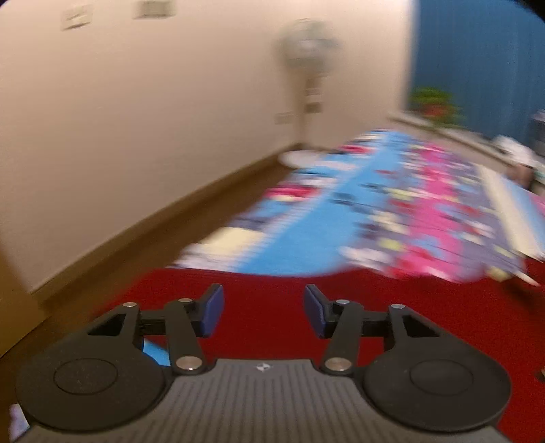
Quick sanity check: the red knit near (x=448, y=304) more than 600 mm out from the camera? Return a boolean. false
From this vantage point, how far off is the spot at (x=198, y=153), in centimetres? around 130.8 cm
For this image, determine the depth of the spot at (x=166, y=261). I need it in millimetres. around 1071 mm
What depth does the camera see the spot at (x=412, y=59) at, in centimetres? around 163.4 cm
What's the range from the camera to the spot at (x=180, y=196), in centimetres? around 131.1 cm
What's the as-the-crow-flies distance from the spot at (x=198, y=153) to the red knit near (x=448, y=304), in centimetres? around 130.7 cm
